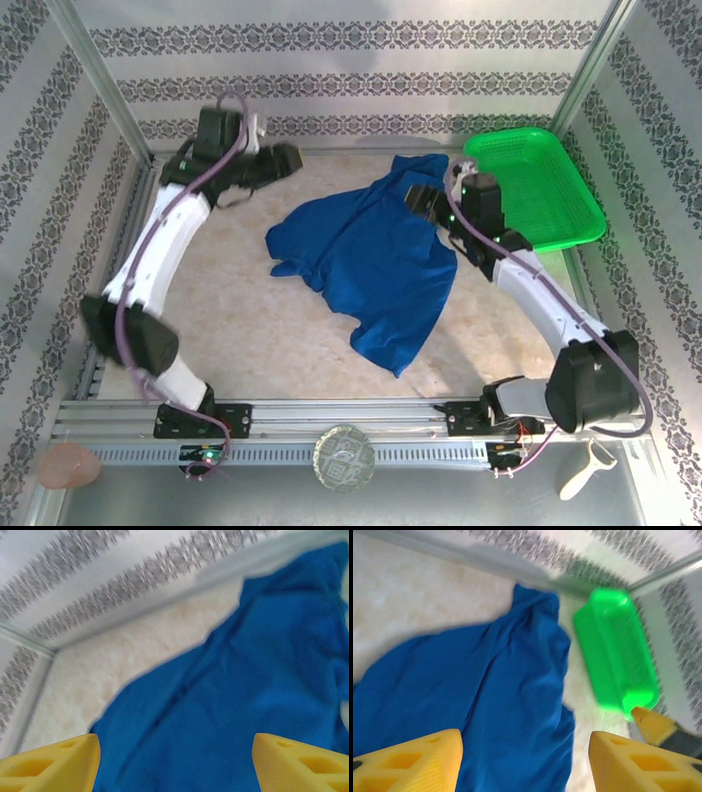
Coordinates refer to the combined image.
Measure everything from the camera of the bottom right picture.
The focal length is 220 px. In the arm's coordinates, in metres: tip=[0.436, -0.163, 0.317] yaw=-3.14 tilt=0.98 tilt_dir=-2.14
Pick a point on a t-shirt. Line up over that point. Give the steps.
T-shirt: pixel (495, 688)
Where the gripper would land: (398, 734)
Offset right in the picture ~ 0.156 m
Offset up in the picture ~ 0.089 m
Picture right, in the arm's axes = (cos(yaw), sin(yaw)) = (cos(-3.14), sin(-3.14)) = (-1.000, -0.002)
Picture up, in the arm's axes = (-sin(yaw), cos(yaw)) = (0.002, -1.000)
Move = offset right * picture right + offset up * picture up = 0.156 * (-1.000, -0.002) + 0.089 * (0.002, -1.000) = (-0.156, -0.089) m
Target = tip + move = (0.436, -0.163) + (-0.156, -0.089) = (0.280, -0.252) m
Length of the move = sqrt((-0.156)**2 + (-0.089)**2) = 0.180 m
Lined up to begin with (within 0.02 m)? 0.180 >= 0.02, so no
